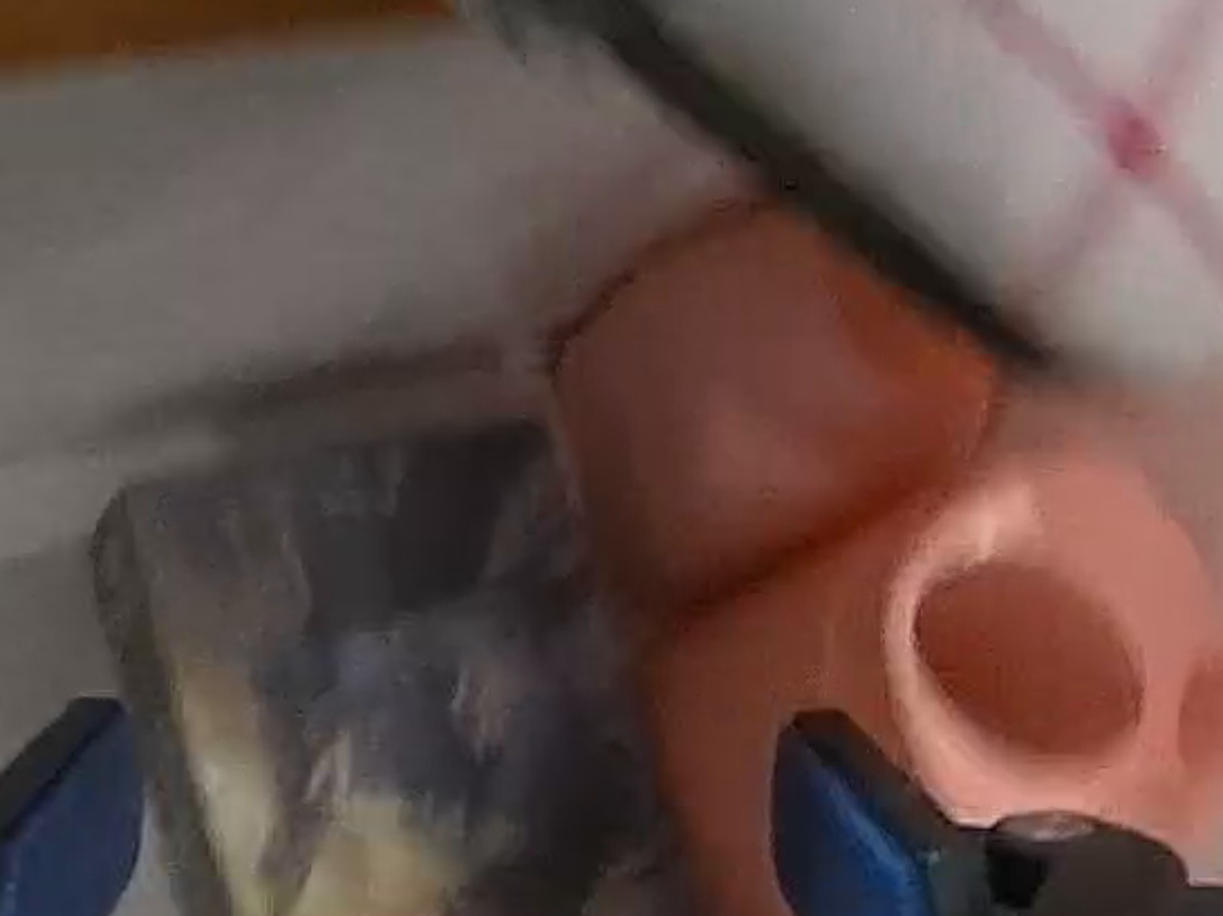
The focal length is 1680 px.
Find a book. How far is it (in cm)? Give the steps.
Position in the image: (384, 699)
Edge pixels: (175, 882), (646, 738)
Span in the image = √((646 - 175)² + (882 - 738)²) = 493 px
Physical span ≈ 5.9 cm
Depth = focal length · physical span / span in the image = 1680 · 5.9 / 493 = 20.1 cm
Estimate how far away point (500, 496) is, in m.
0.206
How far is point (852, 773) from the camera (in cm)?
11.6
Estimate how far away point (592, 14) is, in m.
0.094
